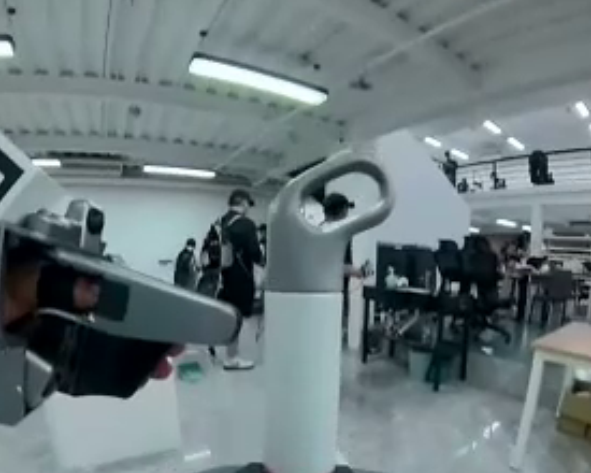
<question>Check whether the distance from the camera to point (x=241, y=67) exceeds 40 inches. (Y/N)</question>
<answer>Y.</answer>
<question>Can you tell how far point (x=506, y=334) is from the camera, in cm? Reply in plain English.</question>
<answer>Seen from the camera, point (x=506, y=334) lies at a depth of 299.5 centimeters.</answer>
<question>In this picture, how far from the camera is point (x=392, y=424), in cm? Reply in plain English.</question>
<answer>Point (x=392, y=424) appears at a camera distance of 194.8 centimeters.</answer>
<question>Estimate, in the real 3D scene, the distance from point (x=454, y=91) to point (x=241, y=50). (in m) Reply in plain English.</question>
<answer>Measured in 3D, the distance from point (x=454, y=91) to point (x=241, y=50) is 1.885 meters.</answer>
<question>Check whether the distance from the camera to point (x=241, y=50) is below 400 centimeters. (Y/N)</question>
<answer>Y.</answer>
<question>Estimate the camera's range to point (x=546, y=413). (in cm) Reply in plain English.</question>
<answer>The camera is separated from point (x=546, y=413) by 188.8 centimeters.</answer>
